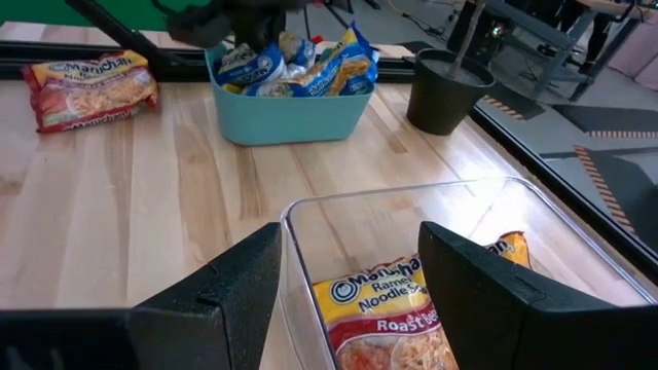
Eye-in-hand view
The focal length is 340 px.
Q1. Must the jaws be moved left so they line up with the teal bin at <288, 108>? (yes/no)
A1. yes

Q2. Project the fingertip-to-teal bin at <288, 108> vector onto the approach axis: how long is it?
A2. Roughly 12 in ahead of the tips.

